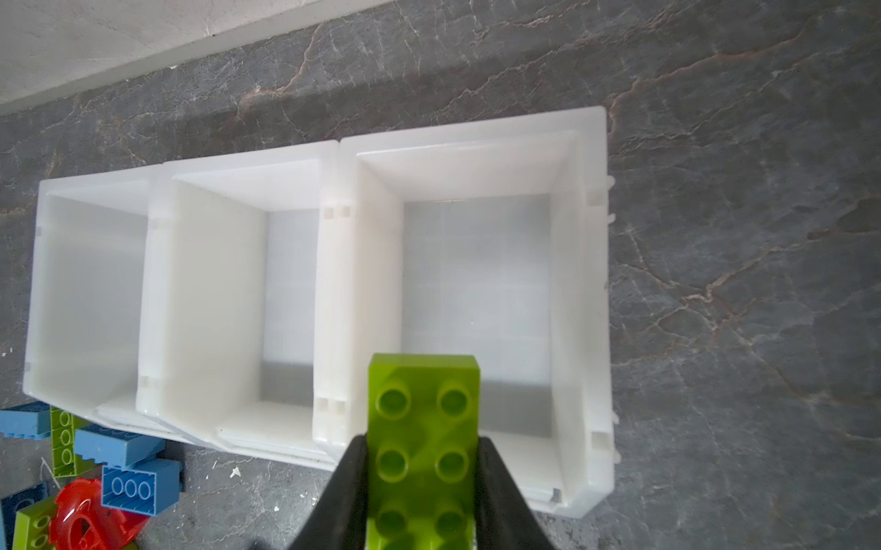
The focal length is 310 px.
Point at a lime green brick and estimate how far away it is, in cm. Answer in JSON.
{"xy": [423, 390], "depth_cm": 7.9}
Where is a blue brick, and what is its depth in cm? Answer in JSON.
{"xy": [114, 448], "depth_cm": 25.3}
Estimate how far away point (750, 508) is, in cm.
16.6
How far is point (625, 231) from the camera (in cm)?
18.9
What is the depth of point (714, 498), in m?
0.170
